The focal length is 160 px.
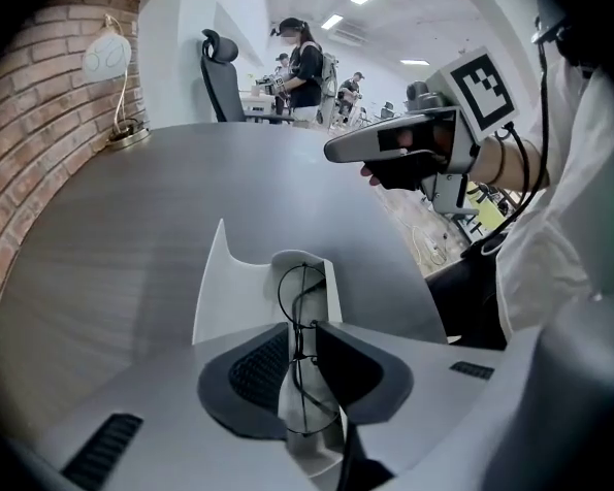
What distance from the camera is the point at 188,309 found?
0.354 feet

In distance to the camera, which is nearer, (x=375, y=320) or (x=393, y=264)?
(x=375, y=320)

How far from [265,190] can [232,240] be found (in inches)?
4.03

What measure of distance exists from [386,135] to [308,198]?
0.462ft

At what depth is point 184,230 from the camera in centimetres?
15.0

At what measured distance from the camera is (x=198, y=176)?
21.0 cm

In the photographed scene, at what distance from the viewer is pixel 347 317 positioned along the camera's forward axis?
0.456 feet

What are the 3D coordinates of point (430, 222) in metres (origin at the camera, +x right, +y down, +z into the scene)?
(1.760, -0.338, 1.877)

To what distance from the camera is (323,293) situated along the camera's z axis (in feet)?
0.48

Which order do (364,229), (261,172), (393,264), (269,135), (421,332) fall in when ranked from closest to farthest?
(421,332) → (393,264) → (364,229) → (261,172) → (269,135)

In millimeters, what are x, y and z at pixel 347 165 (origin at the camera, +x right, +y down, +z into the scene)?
(99, -195, 350)

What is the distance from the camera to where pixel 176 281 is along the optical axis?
0.12 m

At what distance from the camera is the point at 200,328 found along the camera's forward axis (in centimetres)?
10.3

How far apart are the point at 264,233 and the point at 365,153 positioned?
5.28 inches

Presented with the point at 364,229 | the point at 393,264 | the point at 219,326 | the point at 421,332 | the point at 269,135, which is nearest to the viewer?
the point at 219,326

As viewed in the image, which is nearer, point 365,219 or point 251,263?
point 251,263

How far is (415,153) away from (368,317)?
0.548ft

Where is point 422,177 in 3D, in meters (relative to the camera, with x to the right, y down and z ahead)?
(0.123, -0.072, 0.137)

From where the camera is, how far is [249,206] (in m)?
0.19

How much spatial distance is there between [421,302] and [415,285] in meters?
0.02

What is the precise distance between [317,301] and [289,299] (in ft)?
0.09

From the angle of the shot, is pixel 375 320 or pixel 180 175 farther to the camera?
pixel 180 175

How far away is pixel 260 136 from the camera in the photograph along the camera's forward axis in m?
0.36
